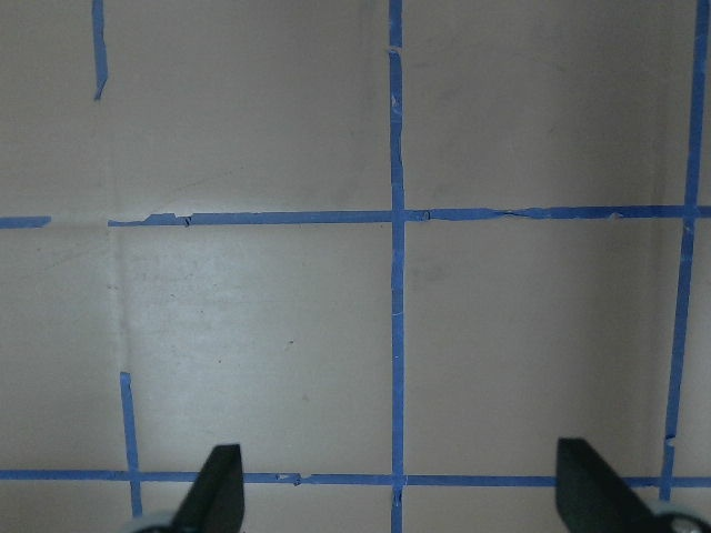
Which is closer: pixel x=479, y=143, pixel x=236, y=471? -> pixel x=236, y=471
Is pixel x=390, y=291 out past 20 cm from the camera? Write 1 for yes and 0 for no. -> 1
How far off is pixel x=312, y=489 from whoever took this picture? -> roughly 47.6 cm
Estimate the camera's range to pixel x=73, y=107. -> roughly 43.3 cm
